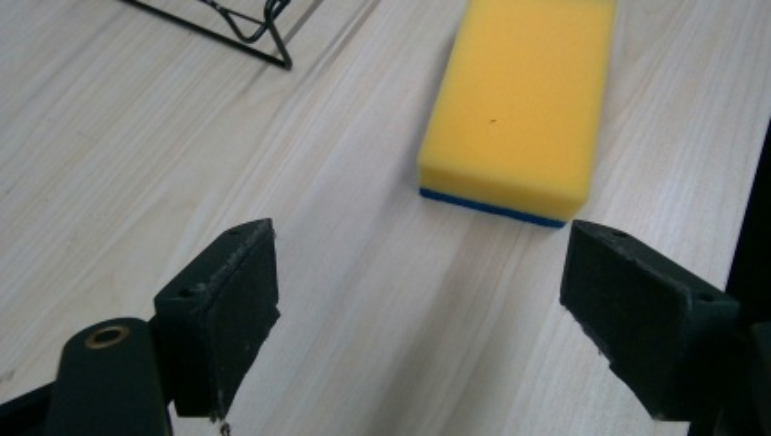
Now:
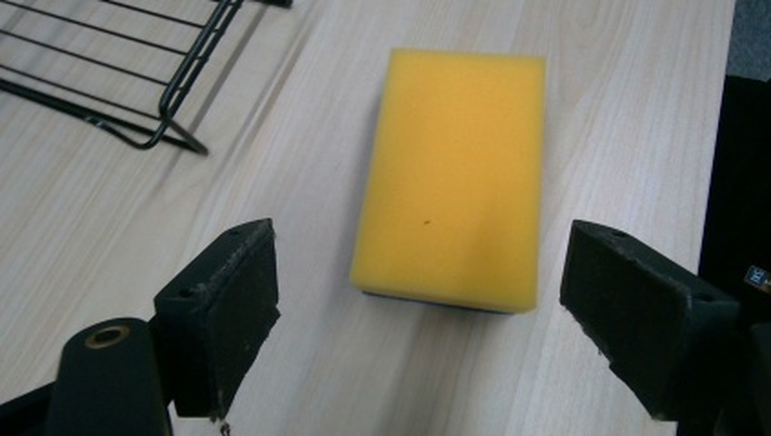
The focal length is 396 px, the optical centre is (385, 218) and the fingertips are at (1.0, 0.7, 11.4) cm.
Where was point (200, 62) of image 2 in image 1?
out of view
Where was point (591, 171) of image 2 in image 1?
[647, 117]
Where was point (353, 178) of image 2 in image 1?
[421, 100]
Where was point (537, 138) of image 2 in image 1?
[602, 65]
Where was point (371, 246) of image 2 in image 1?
[441, 133]
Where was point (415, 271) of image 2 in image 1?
[478, 158]
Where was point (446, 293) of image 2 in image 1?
[504, 179]
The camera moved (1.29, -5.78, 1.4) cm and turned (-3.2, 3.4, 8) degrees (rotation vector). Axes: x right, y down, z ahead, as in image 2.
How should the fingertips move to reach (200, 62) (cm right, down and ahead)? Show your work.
Same point in image 1: out of view, so can't triangulate
Depth ≈ 18.7 cm
Right of the camera = (x - centre x) × depth / focal length = (200 - 385) × 18.7 / 396 = -8.7 cm
Down from the camera = (y - centre y) × depth / focal length = (62 - 218) × 18.7 / 396 = -7.4 cm
From the fingertips = (right, down, depth) - fingertips = (-8.7, -7.4, 18.7) - (1.0, 0.7, 11.4) = (-9.7, -8.1, 7.3) cm
Between the fingers? no
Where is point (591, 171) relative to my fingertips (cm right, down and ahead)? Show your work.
Same point in image 1: (647, 117)
Lens distortion: small
With the camera's turn undone = (647, 117) rotated by (3.2, -3.4, -8) degrees = (601, 64)
Parallax in y = 64 - 171 = -107 px
Pixels from centre = 64 - 218 = -154 px
Depth = (focal length × move down - pixels from centre × move ahead) / parallax = (396 × (-5.78) - (-154) × 1.4) / (-107) = (-2288.88 - (-215.6)) / (-107) = -2073.28 / (-107) = 19.4 cm
Right of the camera = (x - centre x) × depth / focal length = (591 - 385) × 19.4 / 396 = 10.1 cm
Down from the camera = (y - centre y) × depth / focal length = (171 - 218) × 19.4 / 396 = -2.3 cm
From the fingertips = (right, down, depth) - fingertips = (10.1, -2.3, 19.4) - (1.0, 0.7, 11.4) = (9.1, -3.0, 8.0) cm
Between the fingers? no
